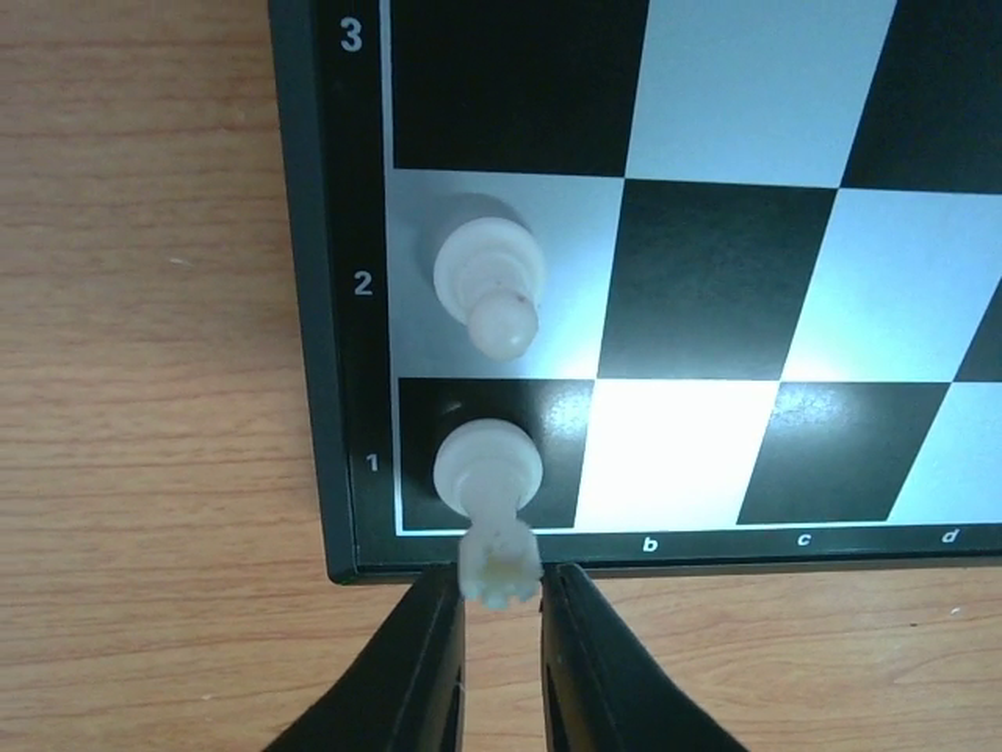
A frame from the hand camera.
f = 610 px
Operator: Would the pawn @ x=490, y=282 go between two walls 1 in apart?
Robot: Yep.
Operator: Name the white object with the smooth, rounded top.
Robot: It is a white chess pawn.
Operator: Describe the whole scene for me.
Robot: A corner of a black-and-white checkered game board lies on a wood-grain surface, with two white chess pieces standing in its leftmost column. Dark gripper fingers reach in from the bottom edge, on either side of the top of the nearer piece.
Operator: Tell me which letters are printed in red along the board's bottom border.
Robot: None; the letters there are white.
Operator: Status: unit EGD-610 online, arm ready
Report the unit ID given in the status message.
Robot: The unit ID is EGD-610.
